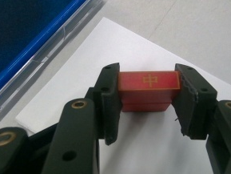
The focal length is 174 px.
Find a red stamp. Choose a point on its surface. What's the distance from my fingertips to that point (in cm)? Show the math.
Where the fingertips would meet: at (142, 88), depth ≈ 10.8 cm
Red stamp: at (148, 91), depth ≈ 8.0 cm
Ahead = object depth − fingertip depth = 8.0 − 10.8 = -2.8 cm
Right of the fingertips ≈ 0.1 cm
Down from the fingertips ≈ 0.3 cm
Distance = √(ahead² + right² + down²) = √((-2.8)² + 0.1² + 0.3²) = 2.8 cm
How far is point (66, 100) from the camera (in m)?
0.126
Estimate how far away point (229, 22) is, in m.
0.162
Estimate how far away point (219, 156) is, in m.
0.070
